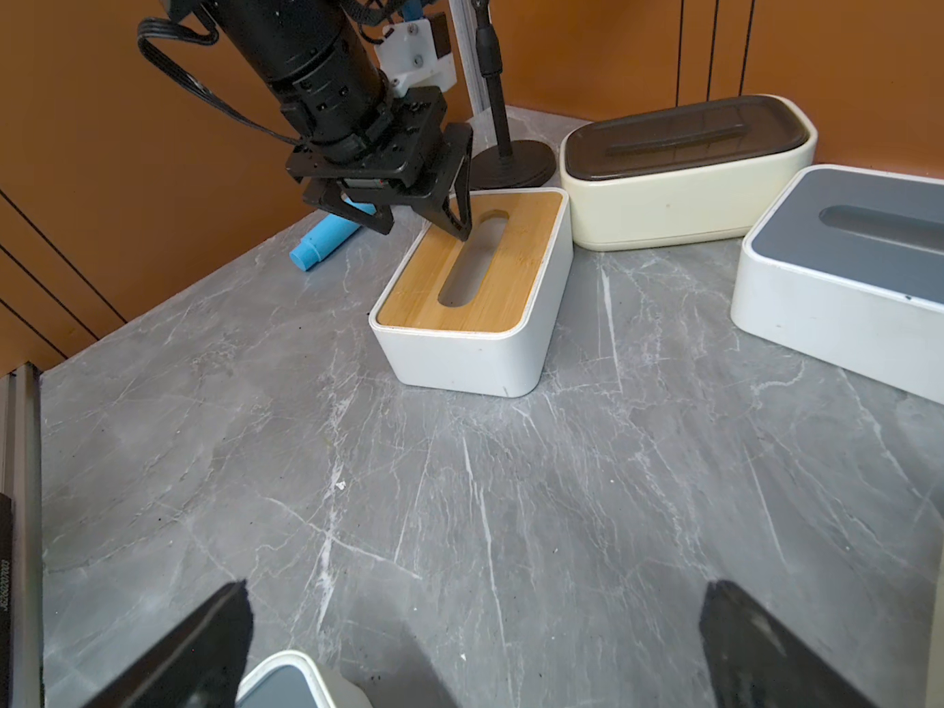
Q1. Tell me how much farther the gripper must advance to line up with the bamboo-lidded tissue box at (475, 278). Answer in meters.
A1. 0.294 meters.

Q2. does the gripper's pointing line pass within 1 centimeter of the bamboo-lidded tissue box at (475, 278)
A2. Nope.

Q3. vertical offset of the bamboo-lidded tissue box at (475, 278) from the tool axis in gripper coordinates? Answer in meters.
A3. 0.034 meters down.

